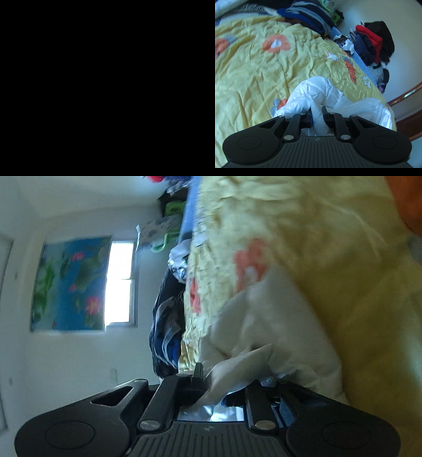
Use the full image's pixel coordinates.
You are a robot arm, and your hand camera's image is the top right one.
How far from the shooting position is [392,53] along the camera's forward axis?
1.376 m

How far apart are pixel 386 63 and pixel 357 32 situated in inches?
32.72

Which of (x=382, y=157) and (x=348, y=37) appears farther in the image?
(x=348, y=37)

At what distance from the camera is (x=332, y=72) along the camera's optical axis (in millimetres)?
365

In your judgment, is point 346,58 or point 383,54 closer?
point 346,58

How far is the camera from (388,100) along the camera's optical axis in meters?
1.855

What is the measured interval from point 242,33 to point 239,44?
56 millimetres

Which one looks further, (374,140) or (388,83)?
(388,83)

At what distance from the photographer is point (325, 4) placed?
1323 millimetres

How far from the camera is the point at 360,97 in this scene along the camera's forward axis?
0.420 m

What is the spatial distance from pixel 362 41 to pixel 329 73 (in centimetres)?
126.1

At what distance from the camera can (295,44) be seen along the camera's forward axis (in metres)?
0.288

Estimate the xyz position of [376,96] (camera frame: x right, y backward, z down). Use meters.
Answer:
(0.420, -0.595, 0.073)

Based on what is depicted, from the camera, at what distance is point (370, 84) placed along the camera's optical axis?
0.615 m

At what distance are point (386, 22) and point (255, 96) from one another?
2.427m

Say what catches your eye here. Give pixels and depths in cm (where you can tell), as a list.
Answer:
- white puffy jacket [318, 90]
- yellow flowered quilt [260, 67]: 19.0 cm

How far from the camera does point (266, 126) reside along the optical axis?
73 mm

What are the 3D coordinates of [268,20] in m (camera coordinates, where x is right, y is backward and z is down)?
(-0.216, -0.311, -0.287)
